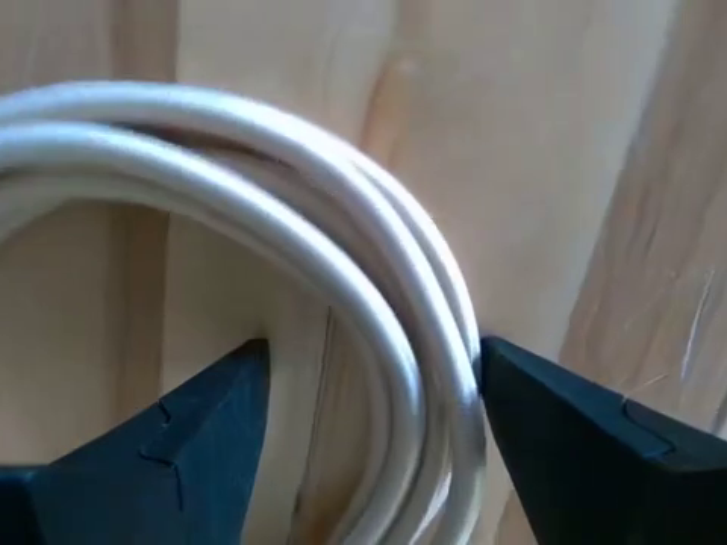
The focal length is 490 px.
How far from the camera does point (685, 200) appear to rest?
9.1 centimetres

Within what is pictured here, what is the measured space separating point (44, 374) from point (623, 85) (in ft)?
0.41

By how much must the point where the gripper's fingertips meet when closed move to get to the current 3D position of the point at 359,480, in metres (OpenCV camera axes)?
(-0.006, 0.030, 0.004)

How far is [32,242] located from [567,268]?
0.342 feet

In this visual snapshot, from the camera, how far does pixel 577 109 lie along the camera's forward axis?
0.09 meters

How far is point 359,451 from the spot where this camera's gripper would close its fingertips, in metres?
0.02

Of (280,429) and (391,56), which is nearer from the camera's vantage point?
(391,56)

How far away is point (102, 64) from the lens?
0.08 metres

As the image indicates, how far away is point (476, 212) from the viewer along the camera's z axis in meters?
0.09

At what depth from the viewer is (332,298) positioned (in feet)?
0.29

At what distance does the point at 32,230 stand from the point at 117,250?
0.055ft

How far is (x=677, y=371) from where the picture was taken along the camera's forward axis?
10.5cm

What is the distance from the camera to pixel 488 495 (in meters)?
0.12

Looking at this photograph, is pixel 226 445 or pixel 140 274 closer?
pixel 226 445

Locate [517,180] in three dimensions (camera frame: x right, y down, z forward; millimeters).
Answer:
(27, -16, 89)

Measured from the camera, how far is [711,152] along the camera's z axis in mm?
88

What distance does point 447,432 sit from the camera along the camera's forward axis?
0.10 metres

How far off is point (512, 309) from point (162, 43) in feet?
0.26

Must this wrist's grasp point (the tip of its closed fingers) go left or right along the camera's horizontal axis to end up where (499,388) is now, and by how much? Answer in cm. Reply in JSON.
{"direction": "right", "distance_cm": 2.1}

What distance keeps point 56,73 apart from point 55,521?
76mm

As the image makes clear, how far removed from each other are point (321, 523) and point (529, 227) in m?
0.09

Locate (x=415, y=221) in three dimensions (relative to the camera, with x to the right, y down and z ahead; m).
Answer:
(0.009, -0.009, 0.090)

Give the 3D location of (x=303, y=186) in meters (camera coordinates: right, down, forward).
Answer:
(-0.011, -0.015, 0.087)

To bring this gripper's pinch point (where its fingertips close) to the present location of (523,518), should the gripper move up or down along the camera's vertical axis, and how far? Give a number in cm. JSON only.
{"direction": "down", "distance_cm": 4.1}
